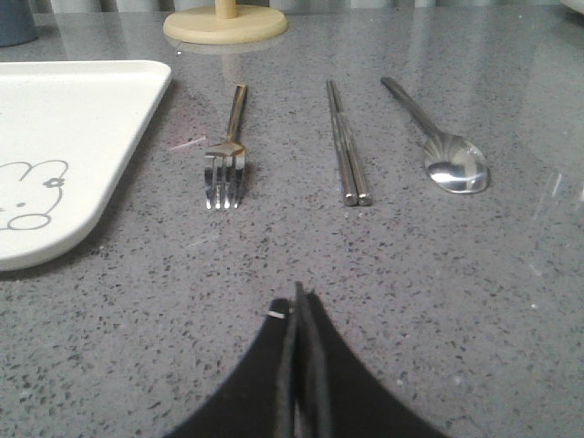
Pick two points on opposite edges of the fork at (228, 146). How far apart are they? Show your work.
Actual size ≈ 1.9 cm
Endpoints: (211, 146), (244, 146)
Size in the image = 244 - 211 = 33 px
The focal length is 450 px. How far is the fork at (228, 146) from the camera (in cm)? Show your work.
Distance from the camera = focal length * actual size / size in the image = 450 * 1.9 / 33 = 25.9 cm
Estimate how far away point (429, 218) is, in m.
0.230
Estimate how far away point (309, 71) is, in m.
0.420
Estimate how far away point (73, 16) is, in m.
0.622
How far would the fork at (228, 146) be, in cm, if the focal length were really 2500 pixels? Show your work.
Distance from the camera = focal length * actual size / size in the image = 2500 * 1.9 / 33 = 143.9 cm
